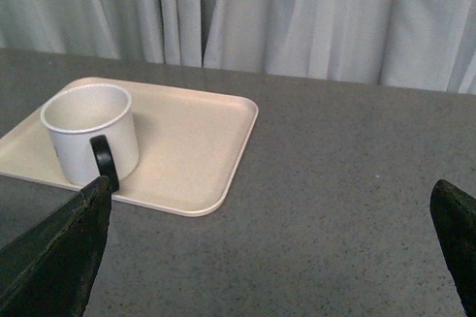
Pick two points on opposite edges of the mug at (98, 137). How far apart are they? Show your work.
Physical span ~ 8.2 cm
Endpoints: (53, 144), (134, 133)
Span in pixels = sqrt((134 - 53)**2 + (144 - 133)**2) = 82 px
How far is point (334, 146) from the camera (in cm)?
48.7
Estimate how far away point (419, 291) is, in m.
0.322
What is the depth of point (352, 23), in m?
0.574
